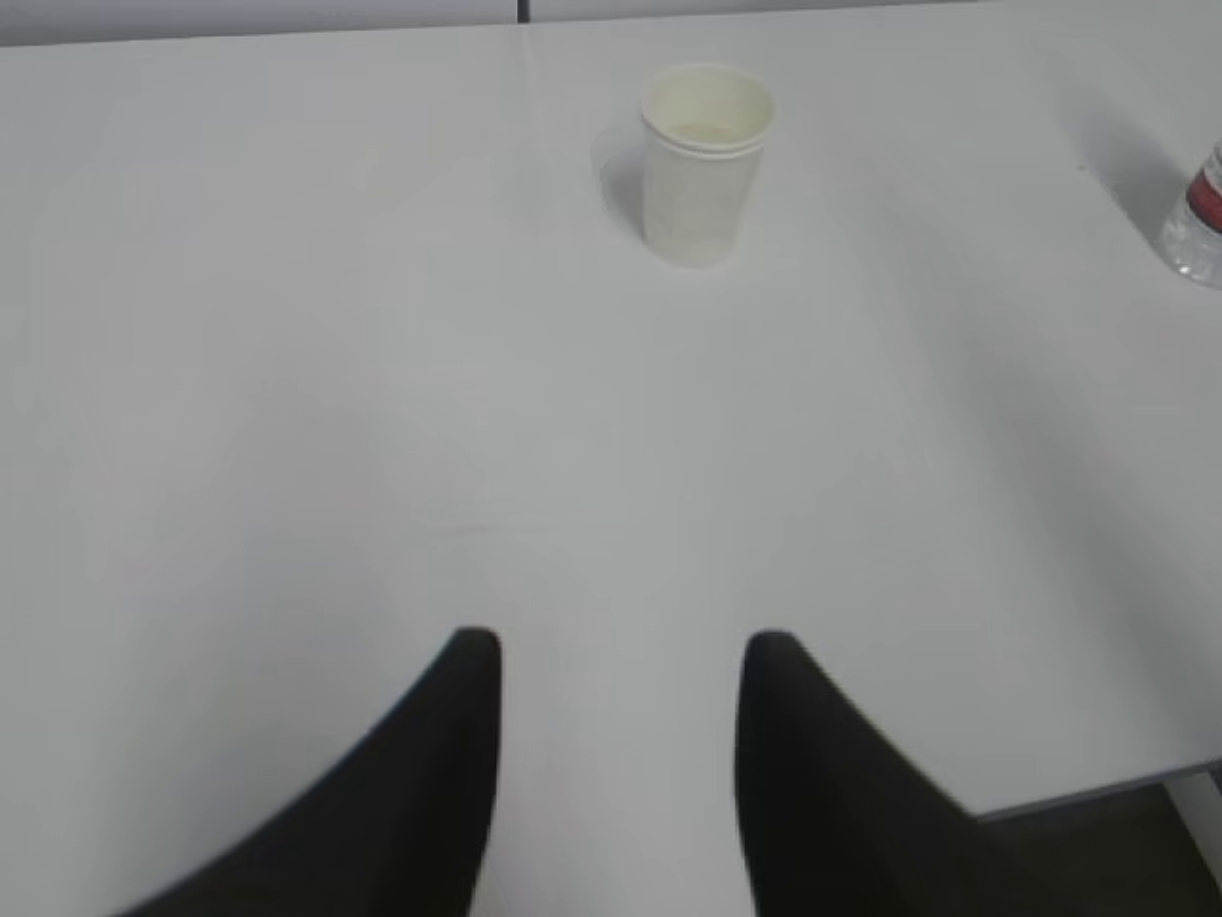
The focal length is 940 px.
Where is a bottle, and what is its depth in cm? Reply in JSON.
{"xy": [1190, 239], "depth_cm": 52.5}
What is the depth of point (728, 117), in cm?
49.7
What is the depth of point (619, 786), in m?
0.341
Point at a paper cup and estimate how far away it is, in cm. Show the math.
Pixel: (707, 113)
Edges: (707, 65), (707, 264)
Size in the image = 264 - 65 = 199 px
Real size ~ 10.1 cm
Distance from the camera = focal length * real size / size in the image = 940 * 10.1 / 199 = 47.7 cm
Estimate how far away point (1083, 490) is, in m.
0.438
